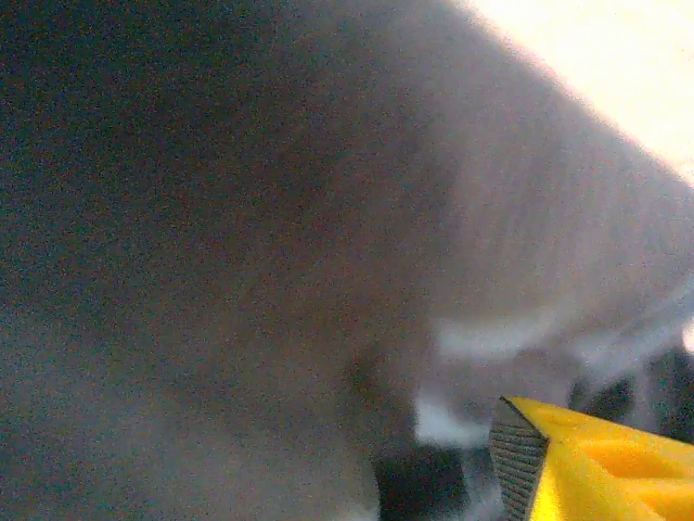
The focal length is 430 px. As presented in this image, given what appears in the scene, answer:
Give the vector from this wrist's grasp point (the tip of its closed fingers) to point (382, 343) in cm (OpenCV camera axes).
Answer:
(1.8, 0.4, 11.1)

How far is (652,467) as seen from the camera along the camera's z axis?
66 mm

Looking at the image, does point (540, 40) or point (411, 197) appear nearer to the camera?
point (411, 197)

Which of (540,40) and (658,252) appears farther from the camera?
(540,40)

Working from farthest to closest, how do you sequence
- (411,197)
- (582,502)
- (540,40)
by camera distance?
(540,40) > (411,197) > (582,502)

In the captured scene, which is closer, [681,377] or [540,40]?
[681,377]

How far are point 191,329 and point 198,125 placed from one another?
128 millimetres

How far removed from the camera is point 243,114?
26.1cm

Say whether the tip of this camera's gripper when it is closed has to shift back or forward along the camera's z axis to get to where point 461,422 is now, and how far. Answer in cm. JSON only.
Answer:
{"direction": "forward", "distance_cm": 9.1}

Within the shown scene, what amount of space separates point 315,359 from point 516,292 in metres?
0.10

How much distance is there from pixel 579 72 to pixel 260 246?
0.21 metres

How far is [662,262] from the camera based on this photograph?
0.665ft

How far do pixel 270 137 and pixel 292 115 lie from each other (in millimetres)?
20

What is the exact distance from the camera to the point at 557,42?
0.865ft

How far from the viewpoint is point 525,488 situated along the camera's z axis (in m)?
0.08

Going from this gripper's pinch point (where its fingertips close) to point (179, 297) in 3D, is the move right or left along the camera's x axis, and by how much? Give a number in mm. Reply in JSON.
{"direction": "left", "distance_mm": 85}

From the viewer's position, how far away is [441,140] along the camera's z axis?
25.0 cm

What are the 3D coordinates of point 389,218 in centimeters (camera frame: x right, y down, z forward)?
(2.6, -2.4, 23.4)

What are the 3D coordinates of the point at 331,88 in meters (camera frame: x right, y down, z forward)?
(-0.007, -0.110, 0.269)

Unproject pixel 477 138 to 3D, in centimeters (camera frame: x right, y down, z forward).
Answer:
(7.9, -7.2, 24.6)

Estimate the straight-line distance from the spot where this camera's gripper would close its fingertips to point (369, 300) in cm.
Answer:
12.5

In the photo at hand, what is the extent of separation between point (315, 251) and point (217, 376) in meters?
0.08

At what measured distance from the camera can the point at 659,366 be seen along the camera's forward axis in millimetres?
187

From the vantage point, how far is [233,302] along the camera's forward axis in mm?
217

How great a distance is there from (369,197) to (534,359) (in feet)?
0.39

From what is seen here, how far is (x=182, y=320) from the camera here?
0.21 meters

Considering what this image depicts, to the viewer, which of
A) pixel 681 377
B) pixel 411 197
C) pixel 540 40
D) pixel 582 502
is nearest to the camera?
pixel 582 502
